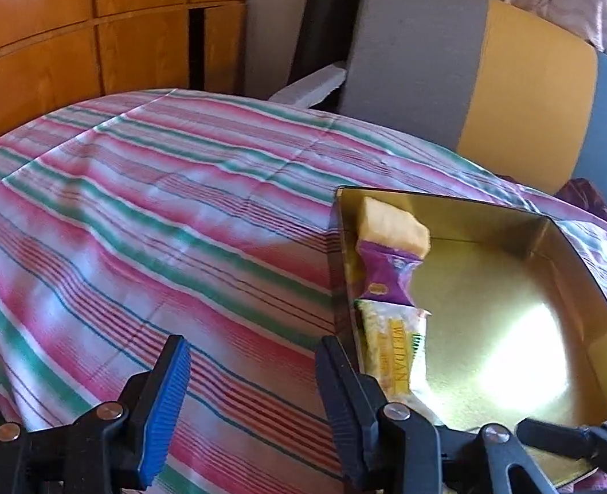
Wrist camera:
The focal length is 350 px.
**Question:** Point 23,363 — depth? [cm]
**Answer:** Looks like 18.3 centimetres.

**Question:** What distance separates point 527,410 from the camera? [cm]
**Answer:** 21.8 centimetres.

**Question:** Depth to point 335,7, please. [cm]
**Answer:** Looks like 92.3 centimetres.

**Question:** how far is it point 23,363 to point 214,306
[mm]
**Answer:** Around 156 millimetres, point to point.

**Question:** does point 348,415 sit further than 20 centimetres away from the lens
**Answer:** no

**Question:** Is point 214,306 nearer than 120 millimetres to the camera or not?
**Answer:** no

